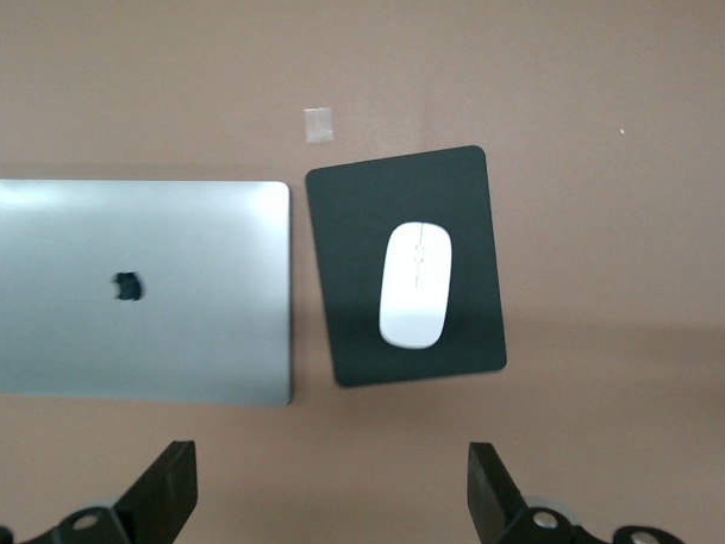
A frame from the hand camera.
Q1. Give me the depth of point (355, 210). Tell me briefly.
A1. The camera is separated from point (355, 210) by 42.3 cm.

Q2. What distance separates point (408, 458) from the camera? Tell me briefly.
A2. The distance between the lens and point (408, 458) is 44.6 cm.

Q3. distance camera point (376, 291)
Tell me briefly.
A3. Measured from the camera, point (376, 291) is 43.0 cm away.

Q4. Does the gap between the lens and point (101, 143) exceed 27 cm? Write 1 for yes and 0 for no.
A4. 1

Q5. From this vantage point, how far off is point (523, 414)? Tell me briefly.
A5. Relative to the camera, point (523, 414) sits at a depth of 43.4 cm.

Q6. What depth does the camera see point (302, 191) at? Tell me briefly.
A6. The z-distance from the camera to point (302, 191) is 42.5 cm.

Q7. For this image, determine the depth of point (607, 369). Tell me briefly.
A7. Looking through the camera, point (607, 369) is about 42.3 cm away.

